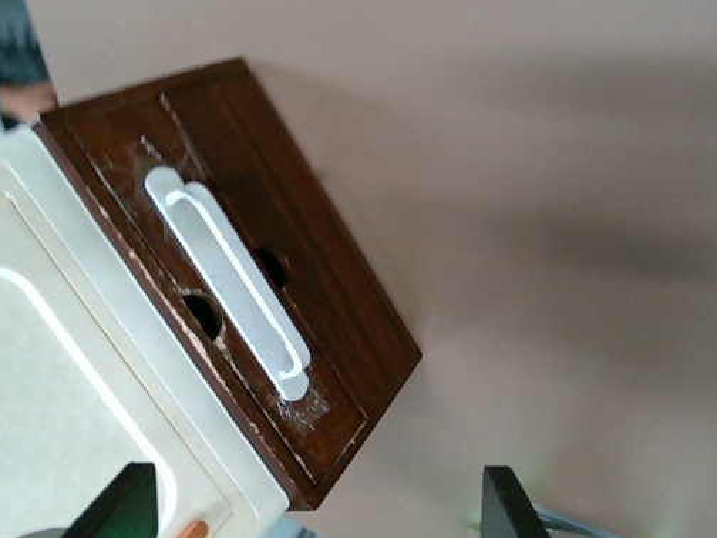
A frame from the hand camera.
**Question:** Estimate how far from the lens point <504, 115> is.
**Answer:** 42.1cm

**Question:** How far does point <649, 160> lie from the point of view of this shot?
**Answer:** 38.6cm

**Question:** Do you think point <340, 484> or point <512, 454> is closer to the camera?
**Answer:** Point <512, 454>

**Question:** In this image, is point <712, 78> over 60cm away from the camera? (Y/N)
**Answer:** N

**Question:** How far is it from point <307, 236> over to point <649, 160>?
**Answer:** 28.3cm

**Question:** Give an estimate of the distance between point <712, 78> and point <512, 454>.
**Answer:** 42.2cm

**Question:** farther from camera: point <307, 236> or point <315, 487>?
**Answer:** Point <307, 236>

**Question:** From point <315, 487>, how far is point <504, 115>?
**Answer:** 32.7cm

